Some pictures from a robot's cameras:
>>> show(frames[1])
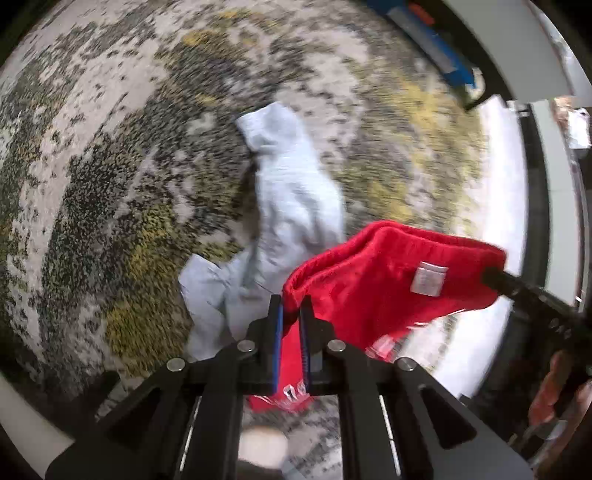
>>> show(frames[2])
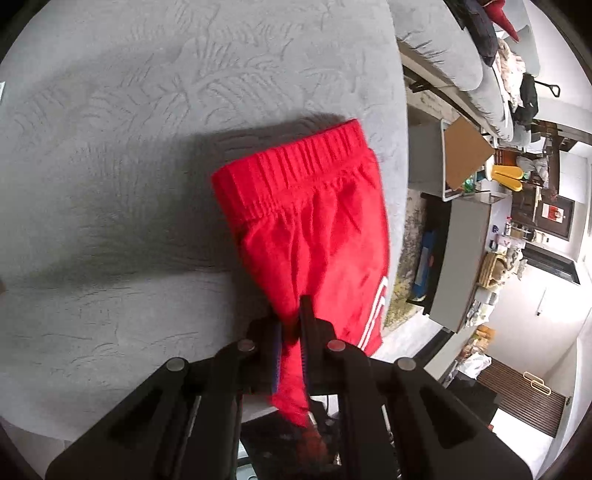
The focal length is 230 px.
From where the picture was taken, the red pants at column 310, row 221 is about 126 millimetres away.
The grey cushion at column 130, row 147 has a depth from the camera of 89 millimetres.
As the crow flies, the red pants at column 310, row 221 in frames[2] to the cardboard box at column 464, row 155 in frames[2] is 920 millimetres.
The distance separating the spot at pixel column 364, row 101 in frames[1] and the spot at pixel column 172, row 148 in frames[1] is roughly 311 millimetres.
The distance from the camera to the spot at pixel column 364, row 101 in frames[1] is 321 millimetres.
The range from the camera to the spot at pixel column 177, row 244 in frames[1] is 244 millimetres.
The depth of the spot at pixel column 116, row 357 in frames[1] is 215 millimetres.
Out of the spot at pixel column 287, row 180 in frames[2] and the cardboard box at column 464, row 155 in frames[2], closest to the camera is the spot at pixel column 287, row 180 in frames[2].
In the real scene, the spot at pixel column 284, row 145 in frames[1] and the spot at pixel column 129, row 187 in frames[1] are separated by 194 millimetres, point to point.
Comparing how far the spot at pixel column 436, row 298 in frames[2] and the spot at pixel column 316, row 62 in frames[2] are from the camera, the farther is the spot at pixel column 436, row 298 in frames[2].
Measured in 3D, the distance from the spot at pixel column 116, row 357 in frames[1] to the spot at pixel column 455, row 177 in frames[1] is 725 millimetres.
